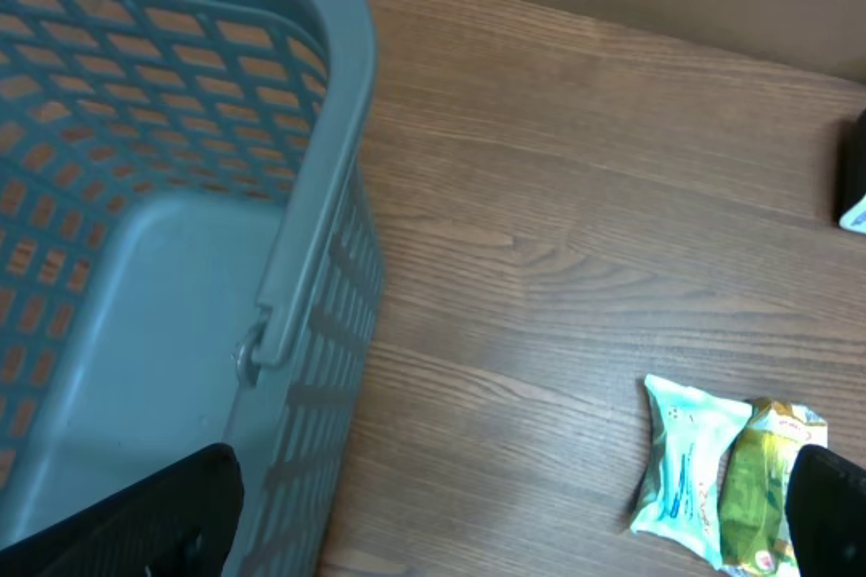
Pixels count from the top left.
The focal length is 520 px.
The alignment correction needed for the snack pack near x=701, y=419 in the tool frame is 15.6 cm to the right and 20.3 cm down.
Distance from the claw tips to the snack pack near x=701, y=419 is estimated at 36.3 cm.
